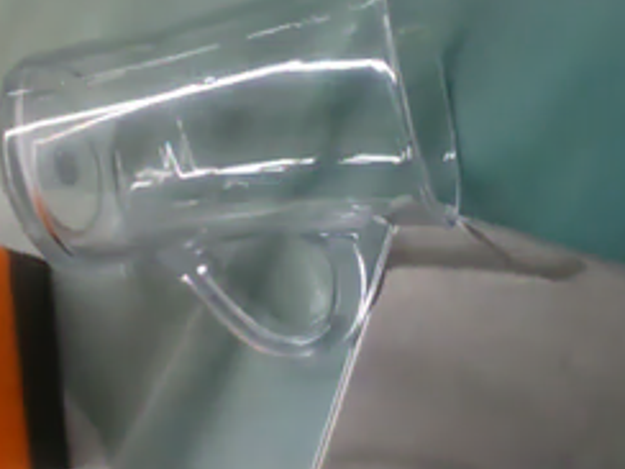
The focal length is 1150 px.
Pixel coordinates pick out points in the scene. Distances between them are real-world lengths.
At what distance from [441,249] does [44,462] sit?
5.85 inches

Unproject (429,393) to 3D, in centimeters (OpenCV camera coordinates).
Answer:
(3.8, 5.1, 37.2)

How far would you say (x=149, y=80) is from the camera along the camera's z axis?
354 mm

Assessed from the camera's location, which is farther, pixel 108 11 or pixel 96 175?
pixel 108 11

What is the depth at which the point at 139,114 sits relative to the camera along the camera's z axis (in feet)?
1.162

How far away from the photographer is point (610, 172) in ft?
1.256

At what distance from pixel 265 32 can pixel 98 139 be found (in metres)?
0.061

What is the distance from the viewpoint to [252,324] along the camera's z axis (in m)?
0.399

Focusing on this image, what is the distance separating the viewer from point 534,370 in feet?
1.198

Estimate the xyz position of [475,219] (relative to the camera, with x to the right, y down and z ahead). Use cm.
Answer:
(5.5, -0.5, 38.9)

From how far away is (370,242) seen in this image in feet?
1.288

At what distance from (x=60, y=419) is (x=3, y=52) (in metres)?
0.137

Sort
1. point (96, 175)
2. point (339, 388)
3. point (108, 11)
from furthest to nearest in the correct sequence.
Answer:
point (108, 11), point (339, 388), point (96, 175)

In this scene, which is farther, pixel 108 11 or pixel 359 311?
pixel 108 11

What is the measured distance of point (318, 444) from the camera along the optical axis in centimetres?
38.9

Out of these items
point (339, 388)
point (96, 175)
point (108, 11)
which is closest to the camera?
point (96, 175)

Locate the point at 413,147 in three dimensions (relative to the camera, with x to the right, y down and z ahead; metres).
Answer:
(0.035, -0.030, 0.395)

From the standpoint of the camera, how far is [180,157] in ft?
1.197

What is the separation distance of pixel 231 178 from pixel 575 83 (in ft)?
0.396

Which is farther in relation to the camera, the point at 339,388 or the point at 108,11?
the point at 108,11

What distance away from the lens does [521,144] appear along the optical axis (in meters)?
0.390

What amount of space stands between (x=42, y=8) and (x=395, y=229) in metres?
0.160

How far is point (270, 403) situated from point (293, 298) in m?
0.036
